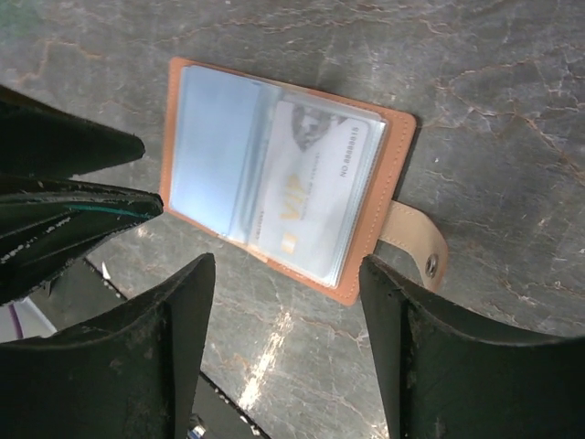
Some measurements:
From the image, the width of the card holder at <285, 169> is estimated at 0.102 metres.
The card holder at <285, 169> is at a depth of 0.196 metres.
